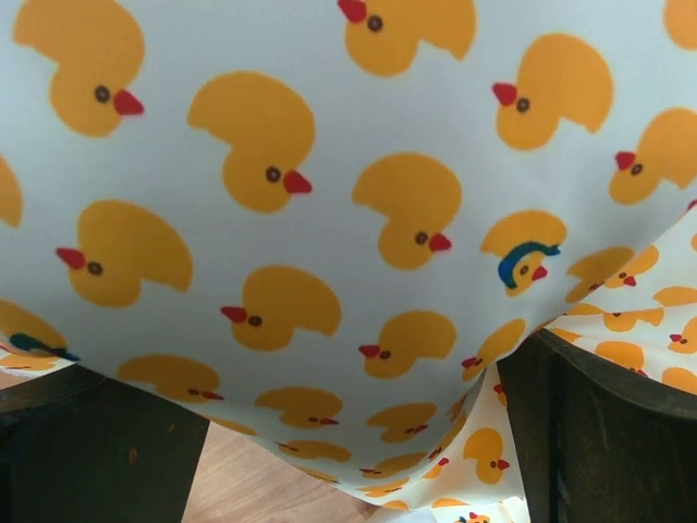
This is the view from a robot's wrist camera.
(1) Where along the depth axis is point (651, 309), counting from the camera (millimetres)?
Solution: approx. 145 millimetres
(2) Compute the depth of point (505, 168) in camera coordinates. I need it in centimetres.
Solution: approx. 6.8 centimetres
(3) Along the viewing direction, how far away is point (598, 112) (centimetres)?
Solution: approx. 6.5 centimetres
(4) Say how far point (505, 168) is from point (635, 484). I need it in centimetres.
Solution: approx. 4.9 centimetres
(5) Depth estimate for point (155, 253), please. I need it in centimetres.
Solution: approx. 7.1 centimetres
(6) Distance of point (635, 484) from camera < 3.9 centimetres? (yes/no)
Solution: no
